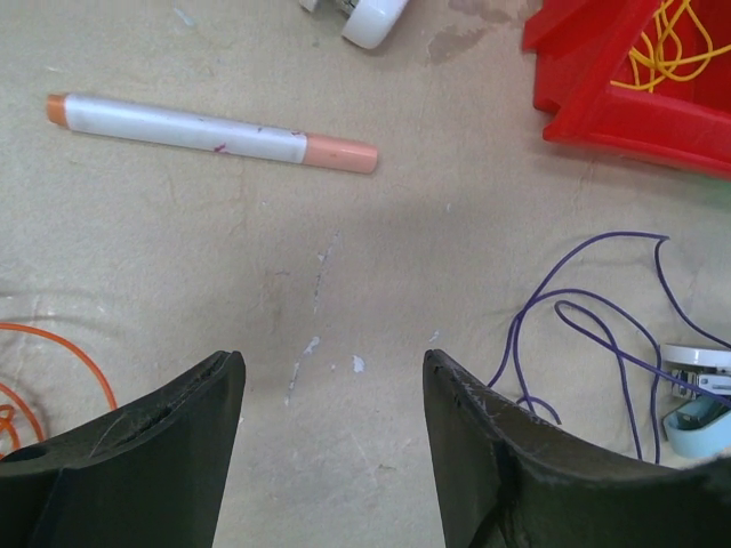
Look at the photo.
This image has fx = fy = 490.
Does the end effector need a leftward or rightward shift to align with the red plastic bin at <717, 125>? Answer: right
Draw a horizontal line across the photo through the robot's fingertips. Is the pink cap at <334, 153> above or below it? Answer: above
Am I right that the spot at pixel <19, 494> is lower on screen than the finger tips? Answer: yes
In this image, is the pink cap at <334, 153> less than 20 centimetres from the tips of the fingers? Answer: yes
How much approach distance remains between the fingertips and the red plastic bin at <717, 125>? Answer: 11.4 centimetres
